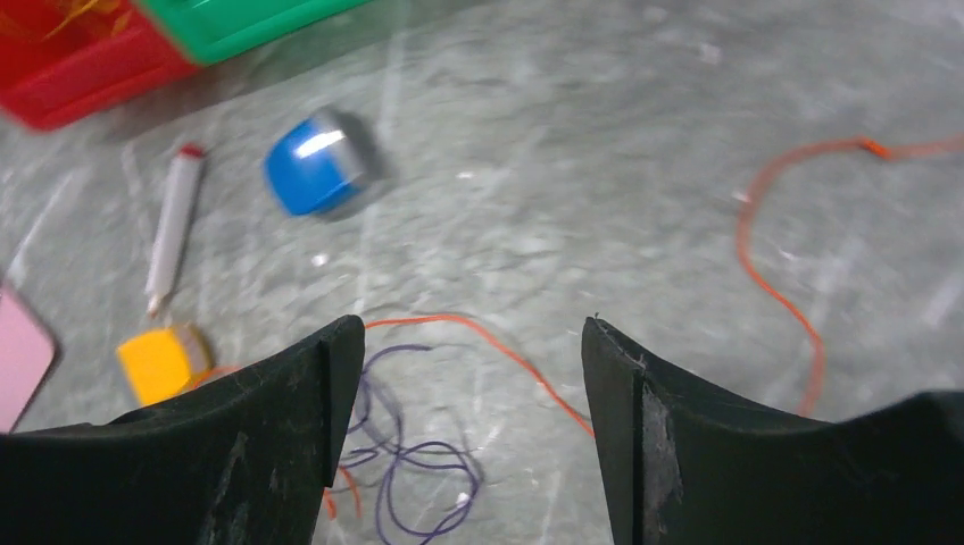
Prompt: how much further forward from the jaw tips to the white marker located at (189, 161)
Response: 15.0 centimeters

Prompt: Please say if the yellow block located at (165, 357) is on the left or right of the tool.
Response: left

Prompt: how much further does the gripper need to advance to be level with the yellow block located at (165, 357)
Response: 6.5 centimeters

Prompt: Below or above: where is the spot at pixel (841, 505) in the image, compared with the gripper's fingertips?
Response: below

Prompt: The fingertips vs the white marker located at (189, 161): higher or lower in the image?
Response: lower

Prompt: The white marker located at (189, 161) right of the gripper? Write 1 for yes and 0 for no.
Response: 0

